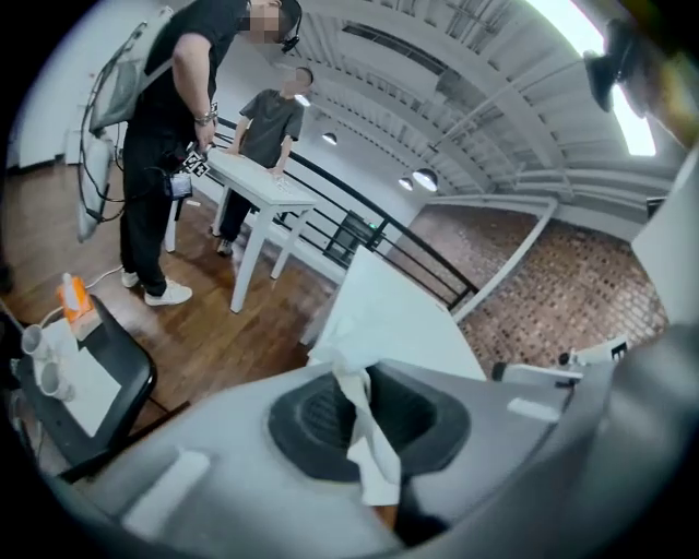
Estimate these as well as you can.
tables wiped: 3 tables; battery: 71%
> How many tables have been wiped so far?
3 tables have been wiped so far.
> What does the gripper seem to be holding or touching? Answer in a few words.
A strip of white, tissue-like material
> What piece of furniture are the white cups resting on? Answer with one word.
Chair
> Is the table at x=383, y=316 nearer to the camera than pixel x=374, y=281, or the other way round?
the table at x=383, y=316
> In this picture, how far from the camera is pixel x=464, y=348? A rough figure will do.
21 in
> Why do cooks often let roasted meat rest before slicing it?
Resting helps the meat hold on to its juices, so less runs out when it is cut.
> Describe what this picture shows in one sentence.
A tilted fisheye view of a room with a wooden floor and a brick wall, where two people in dark clothes stand at a white table beside a black railing, with a grey surface and a strip of white material up close.
